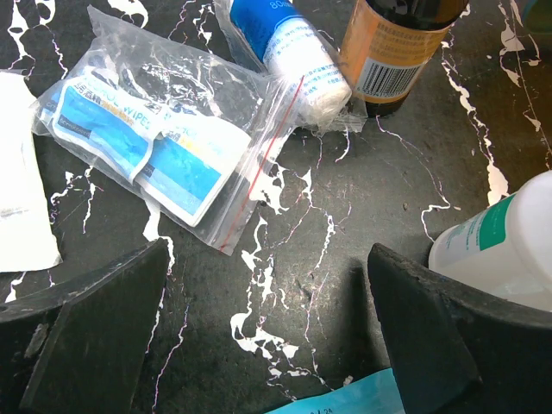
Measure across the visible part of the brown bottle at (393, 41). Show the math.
Physical span ≈ 4.1 cm
Edges: (352, 14), (426, 63)
Apparent span = √((426 - 352)² + (63 - 14)²) = 89 px
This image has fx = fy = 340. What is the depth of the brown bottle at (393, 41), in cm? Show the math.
Depth = focal length · physical span / apparent span = 340 · 4.1 / 89 = 15.7 cm
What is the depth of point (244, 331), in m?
0.145
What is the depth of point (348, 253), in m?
0.160
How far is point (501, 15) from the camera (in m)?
0.224
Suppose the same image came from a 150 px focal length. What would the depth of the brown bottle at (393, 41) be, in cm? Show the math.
Depth = focal length · physical span / apparent span = 150 · 4.1 / 89 = 6.9 cm
